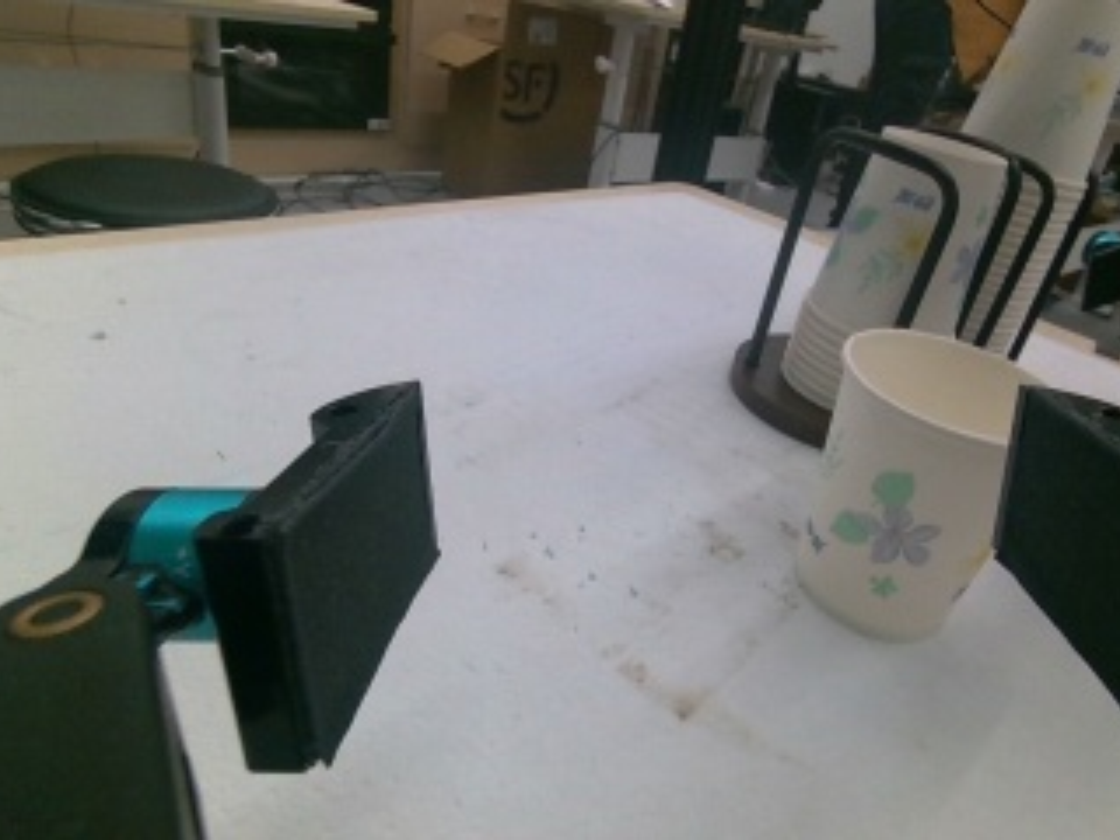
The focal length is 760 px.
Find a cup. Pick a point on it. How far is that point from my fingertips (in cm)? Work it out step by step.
Where the fingertips would meet: at (712, 470), depth ≈ 11.4 cm
Cup: at (897, 533), depth ≈ 22.3 cm
Ahead = object depth - fingertip depth = 22.3 - 11.4 = 10.9 cm
Right of the fingertips ≈ 6.4 cm
Down from the fingertips ≈ 2.6 cm
Straight-line distance = √(ahead² + right² + down²) = √(10.9² + 6.4² + 2.6²) = 12.9 cm
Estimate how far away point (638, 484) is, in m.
0.290
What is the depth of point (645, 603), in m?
0.236
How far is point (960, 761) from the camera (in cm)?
20.8
